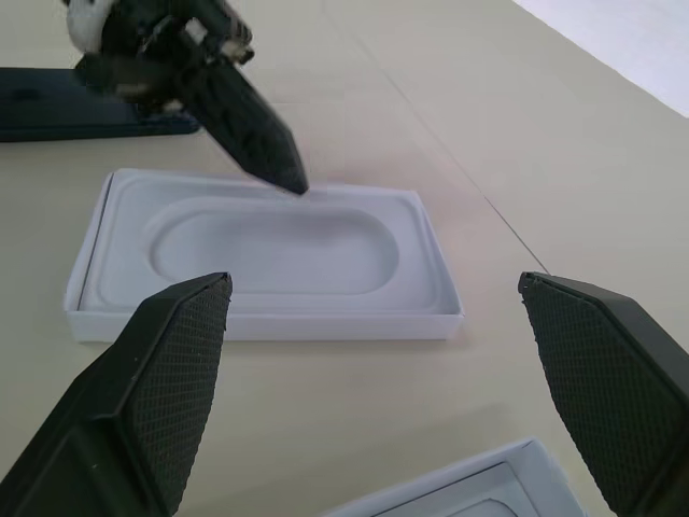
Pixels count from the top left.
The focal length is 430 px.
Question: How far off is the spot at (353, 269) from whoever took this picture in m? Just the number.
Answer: 0.222

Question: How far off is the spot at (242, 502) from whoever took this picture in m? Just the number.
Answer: 0.144

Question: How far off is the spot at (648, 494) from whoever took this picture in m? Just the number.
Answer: 0.061

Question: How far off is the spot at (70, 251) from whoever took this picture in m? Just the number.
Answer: 0.202

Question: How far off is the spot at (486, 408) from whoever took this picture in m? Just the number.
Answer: 0.180

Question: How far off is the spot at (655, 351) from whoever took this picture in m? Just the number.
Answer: 0.063

